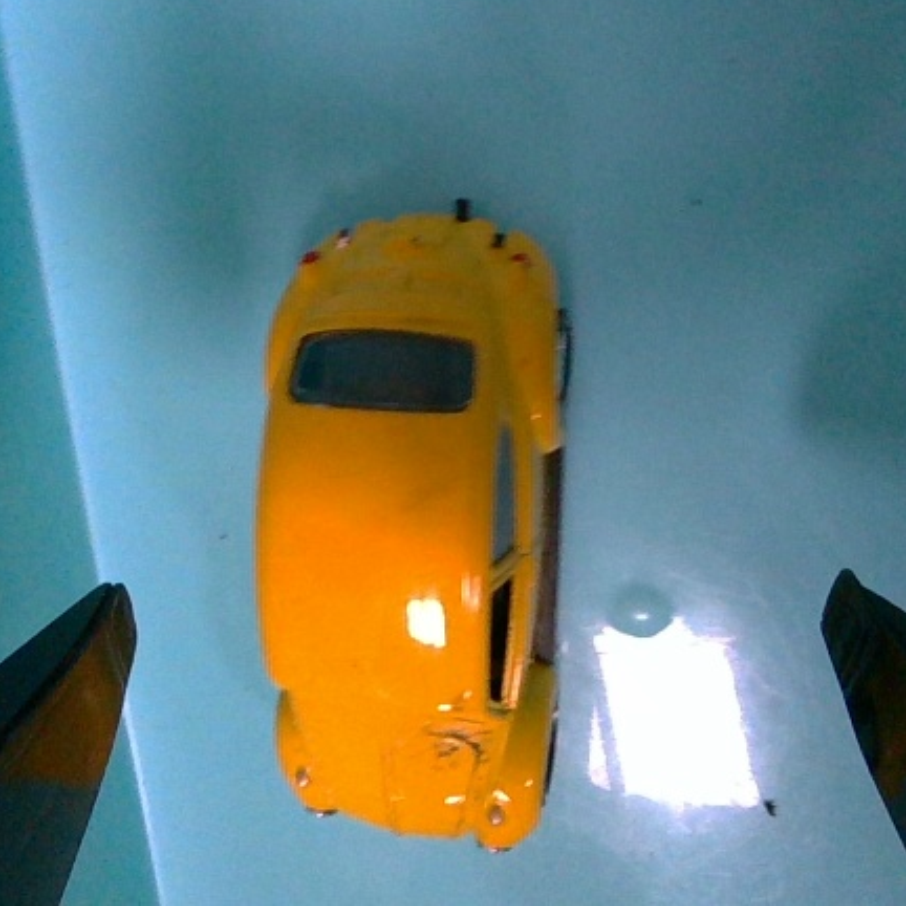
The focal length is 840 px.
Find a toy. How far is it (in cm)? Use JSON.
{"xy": [410, 516], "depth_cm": 10.3}
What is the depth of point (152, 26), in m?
0.14
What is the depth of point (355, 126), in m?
0.14
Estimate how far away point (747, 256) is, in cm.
12.5
